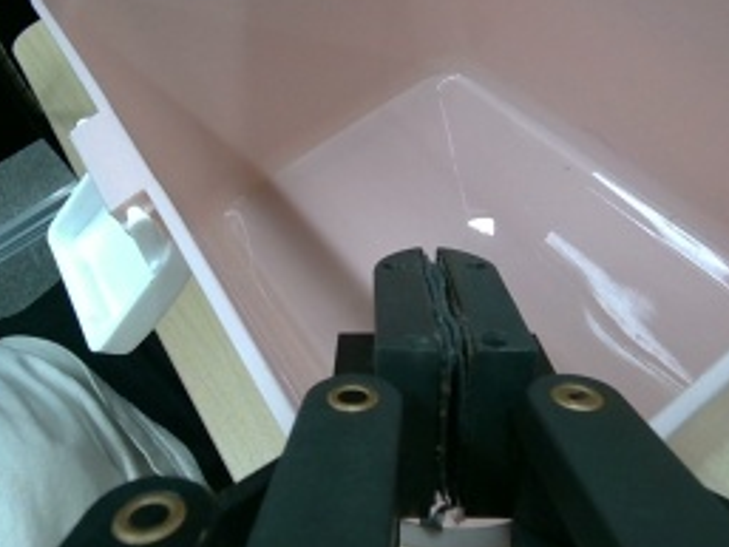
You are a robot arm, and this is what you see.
Q1. Give me the depth of the spot at pixel (523,420). A rough figure will do.
A1. around 7 centimetres

Q2. If I'm looking through this camera, how far away is the spot at pixel (526,460)? A rough figure will do.
A2. around 8 centimetres

Q3. depth check: the spot at pixel (242,75) vs the spot at pixel (154,1), which is farther
A3. the spot at pixel (242,75)

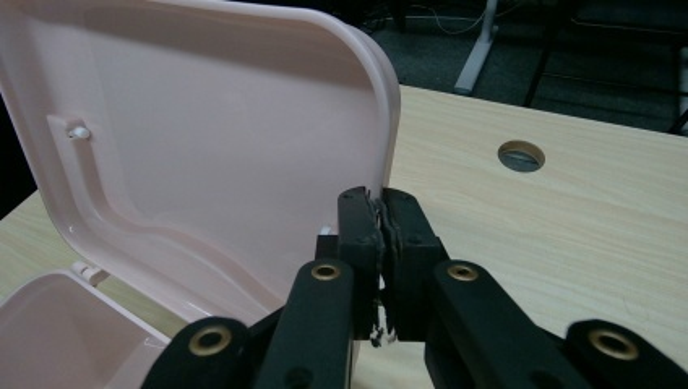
Q4. Give me the depth of the spot at pixel (296,222). A rough figure will do.
A4. around 16 centimetres

Q5. If I'm looking through this camera, how far away is the spot at pixel (54,162)? A rough figure will do.
A5. around 20 centimetres

Q6. depth check: the spot at pixel (653,106) vs the spot at pixel (64,130), which is farther
A6. the spot at pixel (653,106)

